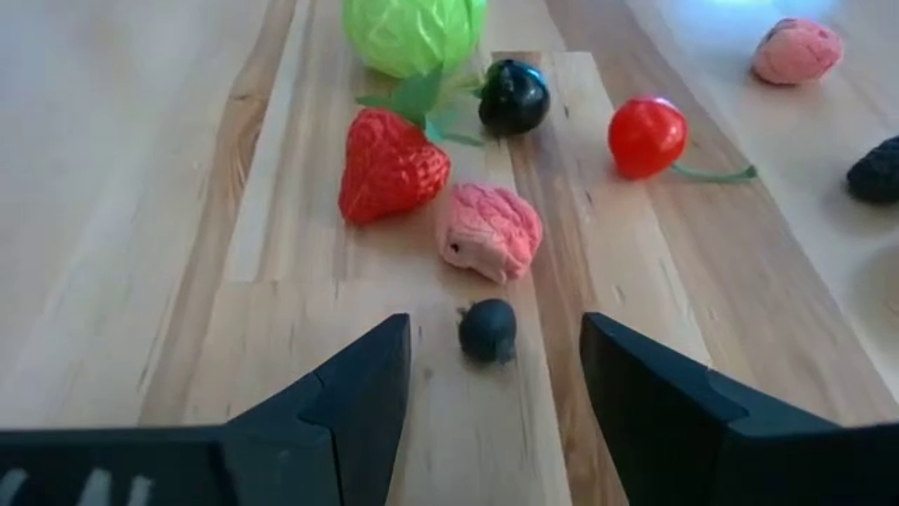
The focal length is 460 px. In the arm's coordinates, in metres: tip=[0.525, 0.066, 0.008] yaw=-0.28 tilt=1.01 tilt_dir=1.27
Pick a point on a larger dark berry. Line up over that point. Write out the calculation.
Larger dark berry: at (873, 176)
Going straight down, the gripper lands at: (502, 330)
Gap right in the image ≈ 0.126 m
Gap up in the image ≈ 0.058 m
Image right, in the arm's axes = (cos(yaw), sin(yaw)) = (cos(-0.28), sin(-0.28)) = (0.961, -0.276)
Image up, in the arm's axes = (-sin(yaw), cos(yaw)) = (0.276, 0.961)
Move = gap right * image right + gap up * image up = 0.126 * (0.961, -0.276) + 0.058 * (0.276, 0.961) = (0.137, 0.021) m
Goal = tip + move = (0.525, 0.066) + (0.137, 0.021) = (0.662, 0.087) m
Distance to move = sqrt(0.137^2 + 0.021^2) = 0.139 m
Lined up before moving (within 0.02 m)? 0.139 >= 0.02, so no
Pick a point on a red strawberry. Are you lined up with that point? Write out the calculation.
Red strawberry: at (398, 166)
Going straight down, the gripper lands at: (502, 330)
Gap right in the image ≈ -0.026 m
Gap up in the image ≈ 0.041 m
Image right, in the arm's axes = (cos(yaw), sin(yaw)) = (cos(-0.28), sin(-0.28)) = (0.961, -0.276)
Image up, in the arm's axes = (-sin(yaw), cos(yaw)) = (0.276, 0.961)
Move = gap right * image right + gap up * image up = -0.026 * (0.961, -0.276) + 0.041 * (0.276, 0.961) = (-0.014, 0.047) m
Goal = tip + move = (0.525, 0.066) + (-0.014, 0.047) = (0.511, 0.113) m
Distance to move = sqrt((-0.014)^2 + 0.047^2) = 0.049 m
Lined up (within 0.02 m)? 0.049 >= 0.02, so no
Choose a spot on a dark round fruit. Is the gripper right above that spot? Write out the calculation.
Dark round fruit: at (513, 107)
Going straight down, the gripper lands at: (502, 330)
Gap right in the image ≈ 0.008 m
Gap up in the image ≈ 0.079 m
Image right, in the arm's axes = (cos(yaw), sin(yaw)) = (cos(-0.28), sin(-0.28)) = (0.961, -0.276)
Image up, in the arm's axes = (-sin(yaw), cos(yaw)) = (0.276, 0.961)
Move = gap right * image right + gap up * image up = 0.008 * (0.961, -0.276) + 0.079 * (0.276, 0.961) = (0.029, 0.074) m
Goal = tip + move = (0.525, 0.066) + (0.029, 0.074) = (0.554, 0.140) m
Distance to move = sqrt(0.029^2 + 0.074^2) = 0.079 m
Lined up (within 0.02 m)? 0.079 >= 0.02, so no
